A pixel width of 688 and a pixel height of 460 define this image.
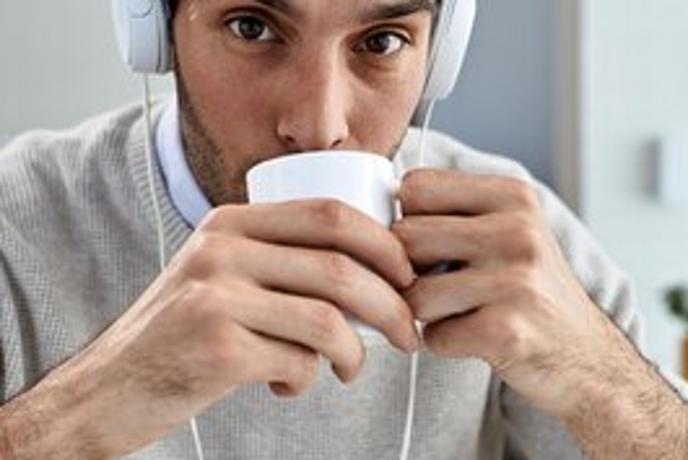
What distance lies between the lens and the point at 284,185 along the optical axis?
2.37 feet

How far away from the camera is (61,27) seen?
743 cm

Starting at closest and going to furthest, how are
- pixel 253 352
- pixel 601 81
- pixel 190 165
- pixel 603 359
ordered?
pixel 253 352 → pixel 603 359 → pixel 190 165 → pixel 601 81

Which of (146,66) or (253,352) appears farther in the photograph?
(146,66)

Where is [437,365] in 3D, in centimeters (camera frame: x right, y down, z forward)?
(8, 12, 108)

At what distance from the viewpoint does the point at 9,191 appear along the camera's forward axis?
3.40 feet

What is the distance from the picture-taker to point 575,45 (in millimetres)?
3319

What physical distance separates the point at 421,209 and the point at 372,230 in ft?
0.15

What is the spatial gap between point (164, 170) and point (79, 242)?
0.32 ft

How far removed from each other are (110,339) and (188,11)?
34 cm

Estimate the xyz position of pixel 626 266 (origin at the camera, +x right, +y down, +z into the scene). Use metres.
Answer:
(0.75, 0.10, 3.36)

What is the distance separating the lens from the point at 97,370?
73 centimetres

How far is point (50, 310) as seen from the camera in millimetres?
1004

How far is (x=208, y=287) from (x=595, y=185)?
107 inches

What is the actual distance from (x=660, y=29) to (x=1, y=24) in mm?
5101

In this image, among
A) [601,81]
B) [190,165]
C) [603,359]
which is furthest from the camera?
[601,81]

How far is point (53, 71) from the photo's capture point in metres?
7.44

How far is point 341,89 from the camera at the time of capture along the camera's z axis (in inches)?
35.7

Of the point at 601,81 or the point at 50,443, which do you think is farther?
the point at 601,81

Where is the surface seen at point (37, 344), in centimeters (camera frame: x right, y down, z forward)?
(-25, 9, 101)

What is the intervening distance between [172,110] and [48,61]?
260 inches

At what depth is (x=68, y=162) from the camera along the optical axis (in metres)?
1.07

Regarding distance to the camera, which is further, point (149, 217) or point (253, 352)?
point (149, 217)
